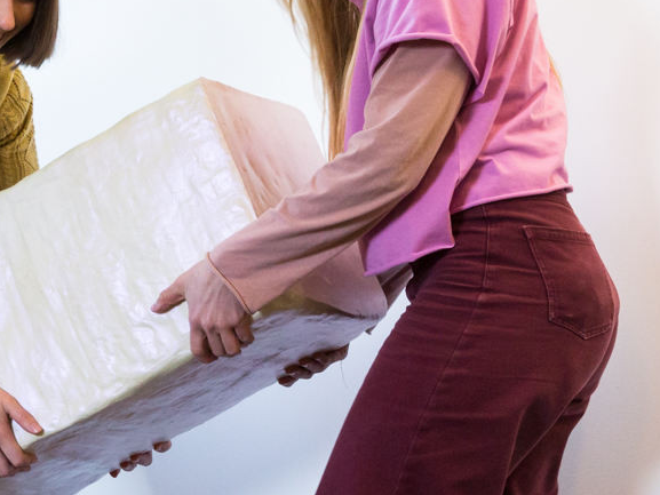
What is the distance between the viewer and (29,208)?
4.18 ft

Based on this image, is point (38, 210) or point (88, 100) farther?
point (88, 100)

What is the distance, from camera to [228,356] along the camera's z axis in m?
1.17

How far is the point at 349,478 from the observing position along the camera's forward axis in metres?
1.11

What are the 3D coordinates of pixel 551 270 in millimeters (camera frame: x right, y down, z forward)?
(189, 19, 1131)

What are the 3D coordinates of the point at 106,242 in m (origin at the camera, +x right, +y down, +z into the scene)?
(-0.22, 0.00, 1.23)

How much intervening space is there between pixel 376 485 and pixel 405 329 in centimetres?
14

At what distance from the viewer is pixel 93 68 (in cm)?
190

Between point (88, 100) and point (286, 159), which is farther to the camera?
point (88, 100)

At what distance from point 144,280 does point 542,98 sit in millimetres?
409

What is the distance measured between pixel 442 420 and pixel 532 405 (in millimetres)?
89

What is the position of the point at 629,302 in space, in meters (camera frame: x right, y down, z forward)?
(0.31, 0.06, 1.38)

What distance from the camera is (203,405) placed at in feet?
4.52

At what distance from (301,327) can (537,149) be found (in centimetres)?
28

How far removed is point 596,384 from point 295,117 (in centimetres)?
43

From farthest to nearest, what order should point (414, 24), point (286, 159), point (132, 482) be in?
1. point (132, 482)
2. point (286, 159)
3. point (414, 24)

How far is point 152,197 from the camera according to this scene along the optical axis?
121cm

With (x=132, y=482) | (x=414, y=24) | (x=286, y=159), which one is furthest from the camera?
(x=132, y=482)

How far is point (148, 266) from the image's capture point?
3.93ft

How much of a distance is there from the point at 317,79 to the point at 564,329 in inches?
23.1

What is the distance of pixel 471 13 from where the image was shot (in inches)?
43.7

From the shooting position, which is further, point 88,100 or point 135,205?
point 88,100

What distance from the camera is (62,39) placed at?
1932 millimetres
